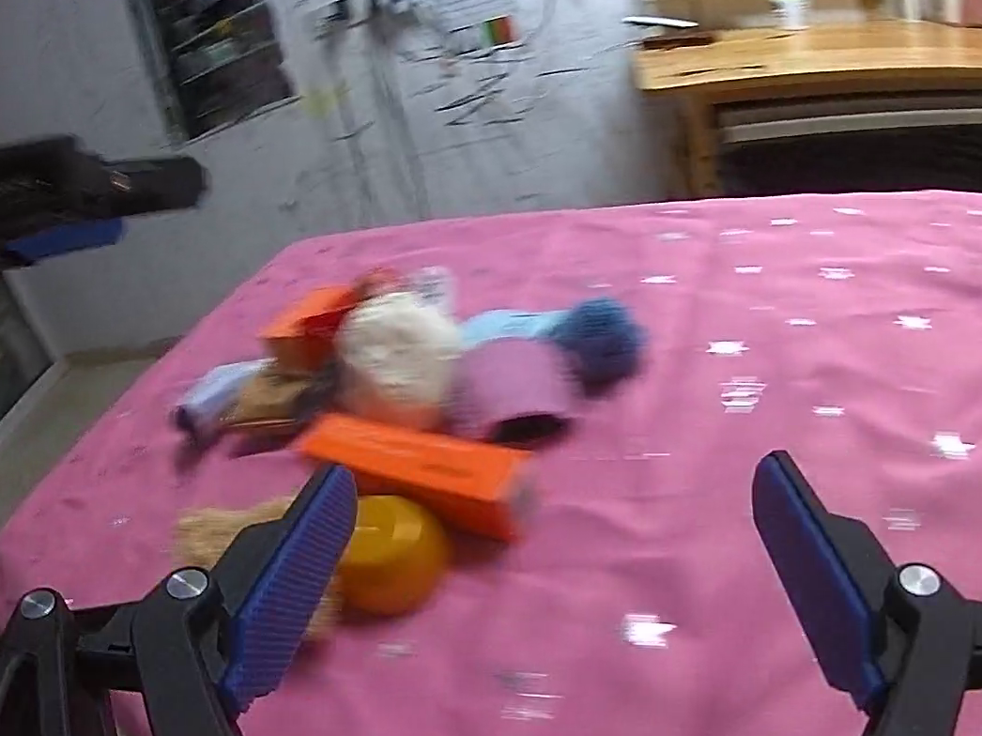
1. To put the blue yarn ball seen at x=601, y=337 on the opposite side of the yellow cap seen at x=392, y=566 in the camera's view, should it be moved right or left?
left
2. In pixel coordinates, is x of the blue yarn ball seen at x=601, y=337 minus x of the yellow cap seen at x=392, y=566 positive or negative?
positive
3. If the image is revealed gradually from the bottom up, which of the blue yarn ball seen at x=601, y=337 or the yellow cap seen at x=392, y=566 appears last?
the blue yarn ball
